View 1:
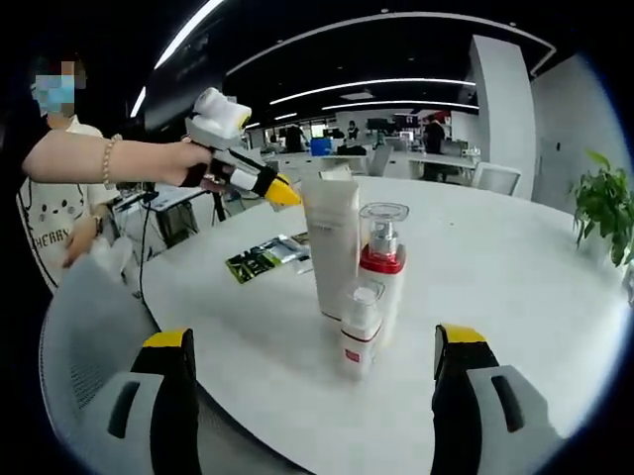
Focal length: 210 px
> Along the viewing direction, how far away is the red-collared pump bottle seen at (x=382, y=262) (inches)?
~6.4in
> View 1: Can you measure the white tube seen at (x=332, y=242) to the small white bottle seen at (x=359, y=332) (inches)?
~3.3in
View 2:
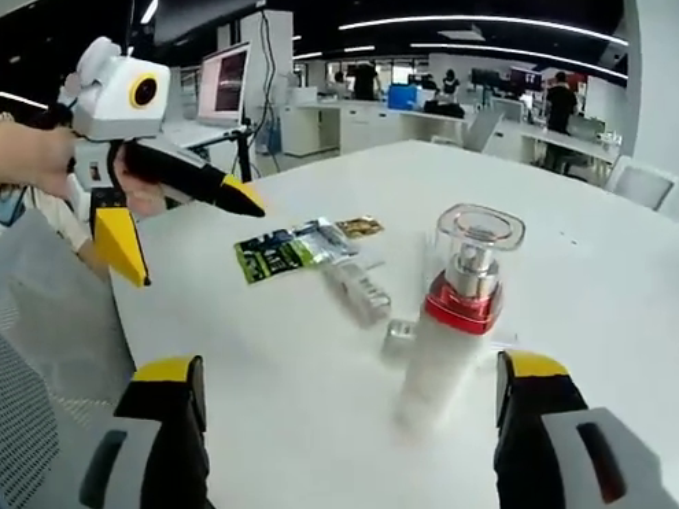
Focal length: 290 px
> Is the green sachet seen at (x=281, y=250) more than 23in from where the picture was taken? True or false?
false
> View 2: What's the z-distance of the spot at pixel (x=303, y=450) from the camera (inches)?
~7.1in
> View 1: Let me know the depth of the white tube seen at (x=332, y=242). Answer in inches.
~7.6in
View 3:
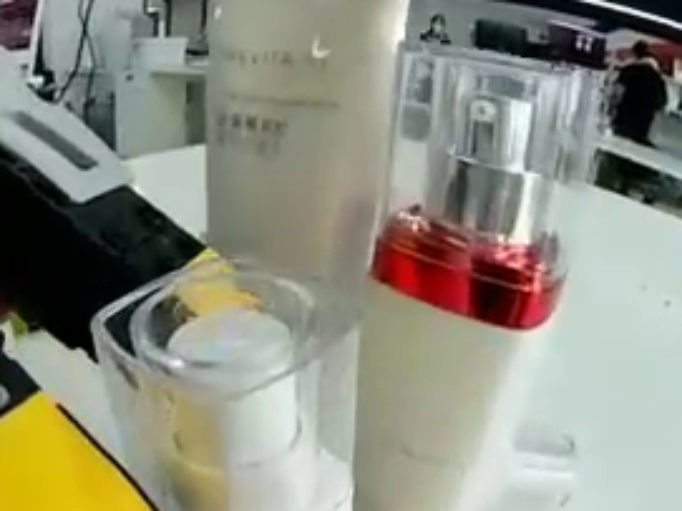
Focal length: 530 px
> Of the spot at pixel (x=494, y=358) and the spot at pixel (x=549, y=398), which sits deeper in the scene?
the spot at pixel (x=549, y=398)
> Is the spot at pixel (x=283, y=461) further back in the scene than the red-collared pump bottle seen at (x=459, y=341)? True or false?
false
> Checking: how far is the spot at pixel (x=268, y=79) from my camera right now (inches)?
~4.8in
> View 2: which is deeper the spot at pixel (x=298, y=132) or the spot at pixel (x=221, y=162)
the spot at pixel (x=298, y=132)
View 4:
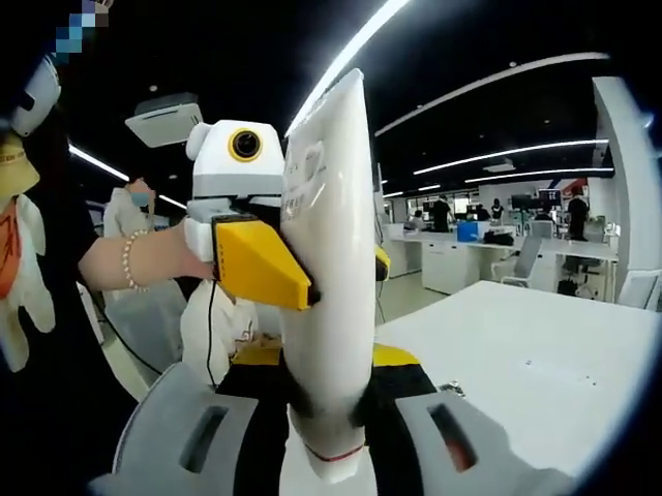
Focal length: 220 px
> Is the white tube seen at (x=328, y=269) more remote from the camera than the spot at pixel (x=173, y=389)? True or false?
false
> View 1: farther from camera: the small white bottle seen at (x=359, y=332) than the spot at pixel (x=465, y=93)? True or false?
false
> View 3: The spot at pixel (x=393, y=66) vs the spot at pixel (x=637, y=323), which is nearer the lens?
the spot at pixel (x=393, y=66)
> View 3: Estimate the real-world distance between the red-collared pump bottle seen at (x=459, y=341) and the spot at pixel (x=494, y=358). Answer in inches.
~0.3in
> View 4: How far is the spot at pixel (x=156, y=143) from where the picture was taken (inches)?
~82.0in
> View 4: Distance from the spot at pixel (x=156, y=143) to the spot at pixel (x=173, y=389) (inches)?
~130.3in
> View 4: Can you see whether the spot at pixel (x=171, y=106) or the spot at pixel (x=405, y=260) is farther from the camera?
the spot at pixel (x=405, y=260)
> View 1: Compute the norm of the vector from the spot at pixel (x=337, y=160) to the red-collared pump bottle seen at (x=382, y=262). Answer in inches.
~111.8in
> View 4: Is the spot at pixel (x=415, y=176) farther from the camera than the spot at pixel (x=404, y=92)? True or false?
true
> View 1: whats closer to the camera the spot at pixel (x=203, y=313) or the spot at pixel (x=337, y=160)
the spot at pixel (x=203, y=313)
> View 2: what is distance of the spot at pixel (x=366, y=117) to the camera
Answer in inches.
~106.4in
